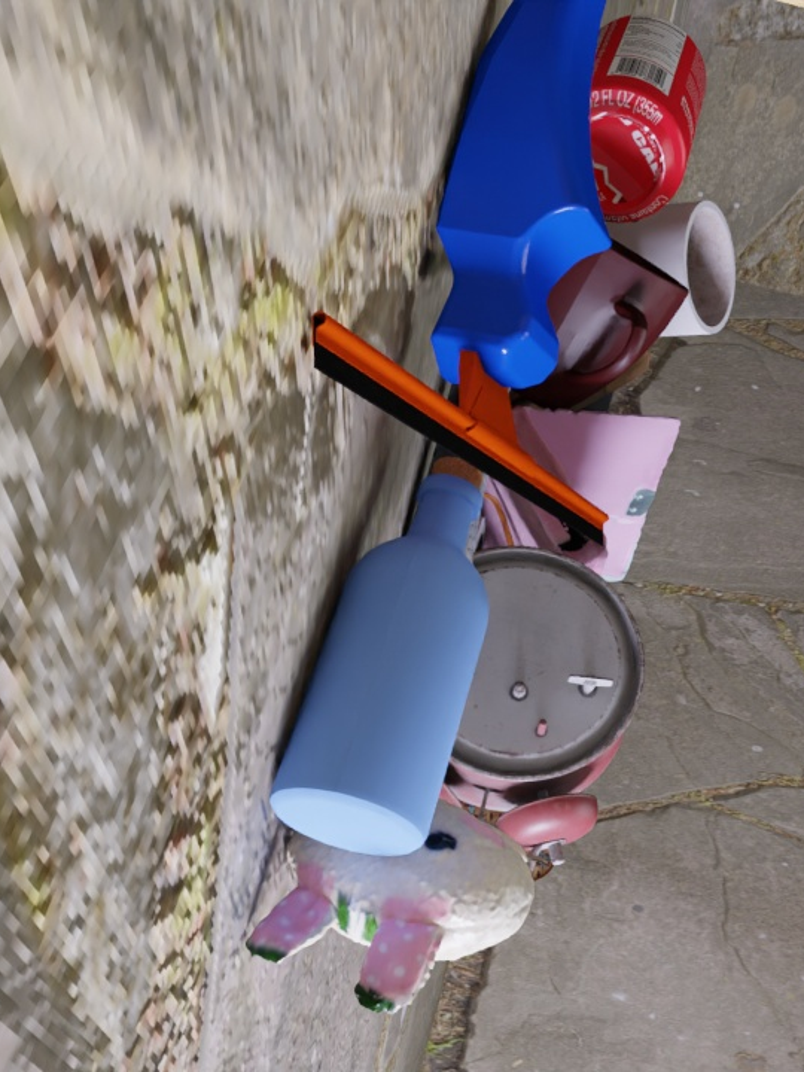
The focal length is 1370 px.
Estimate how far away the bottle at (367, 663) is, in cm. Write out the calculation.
Edge pixels: (462, 477), (337, 849)
Actual span ≈ 12.5 cm
Span in pixels = sqrt((462 - 337)^2 + (849 - 477)^2) = 392 px
Distance = focal length * actual span / span in pixels = 1370 * 12.5 / 392 = 43.7 cm
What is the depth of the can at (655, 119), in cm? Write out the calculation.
Edge pixels: (653, 16), (622, 222)
Actual span ≈ 11.4 cm
Span in pixels = sqrt((653 - 622)^2 + (222 - 16)^2) = 208 px
Distance = focal length * actual span / span in pixels = 1370 * 11.4 / 208 = 75.1 cm
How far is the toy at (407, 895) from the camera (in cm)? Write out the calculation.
Edge pixels: (291, 836), (508, 939)
Actual span ≈ 7.9 cm
Span in pixels = sqrt((508 - 291)^2 + (939 - 836)^2) = 240 px
Distance = focal length * actual span / span in pixels = 1370 * 7.9 / 240 = 45.1 cm
